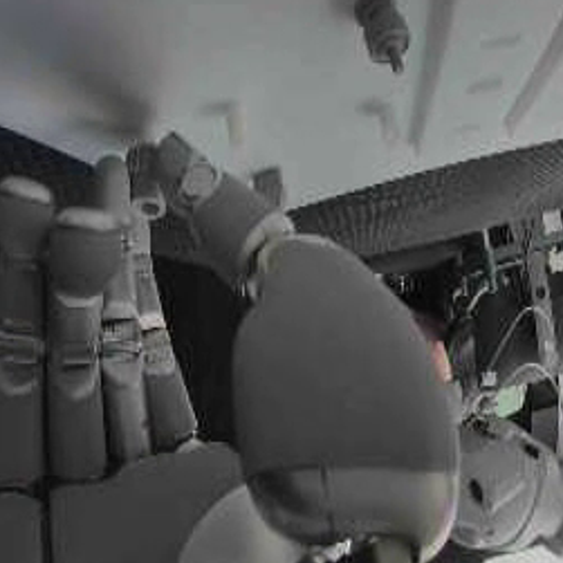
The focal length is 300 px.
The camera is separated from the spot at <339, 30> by 9 cm.
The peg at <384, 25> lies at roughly 8 cm from the camera.
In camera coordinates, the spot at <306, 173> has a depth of 20 cm.
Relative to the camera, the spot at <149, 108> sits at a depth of 11 cm.
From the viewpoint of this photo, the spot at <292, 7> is 8 cm away.
